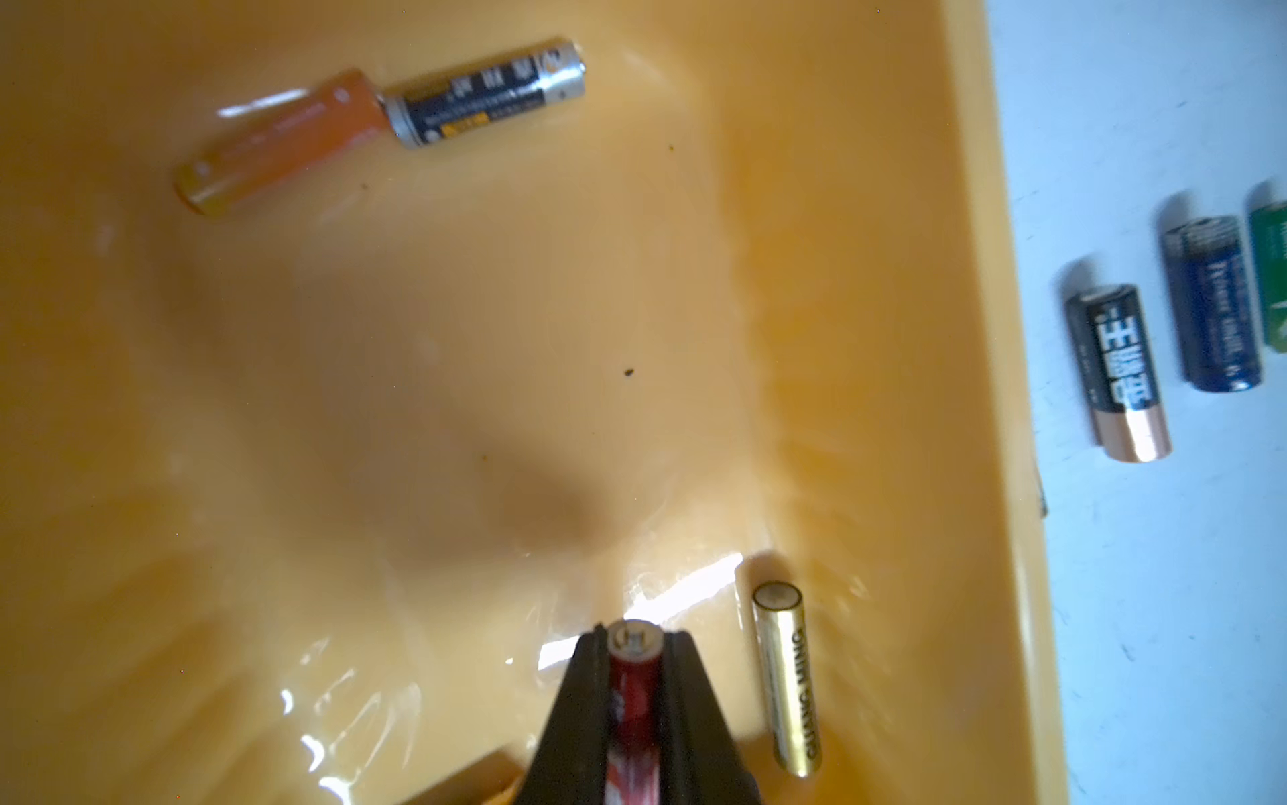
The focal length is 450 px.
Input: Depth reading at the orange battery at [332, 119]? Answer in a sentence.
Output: The orange battery at [332, 119] appears at a camera distance of 93 millimetres.
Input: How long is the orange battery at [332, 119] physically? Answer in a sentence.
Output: The estimate for the length of the orange battery at [332, 119] is 44 millimetres.
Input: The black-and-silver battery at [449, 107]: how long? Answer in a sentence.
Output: The physical length of the black-and-silver battery at [449, 107] comes to roughly 43 millimetres.
